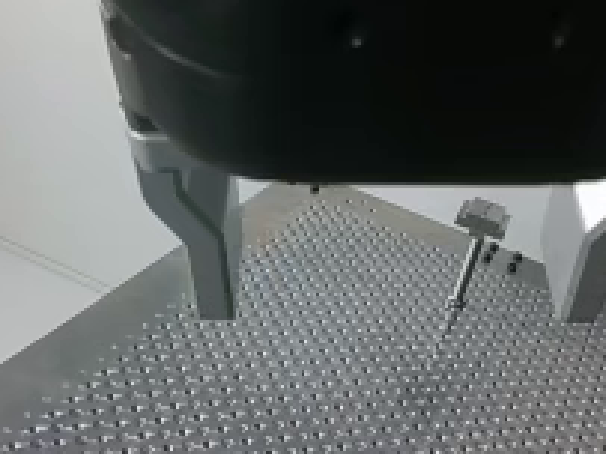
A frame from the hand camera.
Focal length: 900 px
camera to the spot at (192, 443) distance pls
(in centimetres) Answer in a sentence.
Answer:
Relative to the camera, the spot at (192, 443) sits at a depth of 63.3 centimetres.
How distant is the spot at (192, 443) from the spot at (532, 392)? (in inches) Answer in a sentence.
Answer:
The straight-line distance between the spot at (532, 392) and the spot at (192, 443) is 12.3 inches.
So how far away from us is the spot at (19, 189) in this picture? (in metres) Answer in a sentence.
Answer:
The spot at (19, 189) has a depth from the camera of 1.939 metres.
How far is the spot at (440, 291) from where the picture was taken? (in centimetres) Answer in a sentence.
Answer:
Seen from the camera, the spot at (440, 291) lies at a depth of 89.6 centimetres.
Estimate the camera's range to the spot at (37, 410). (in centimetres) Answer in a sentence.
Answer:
The range from the camera to the spot at (37, 410) is 62.8 centimetres.
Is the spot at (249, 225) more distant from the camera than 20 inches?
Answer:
yes
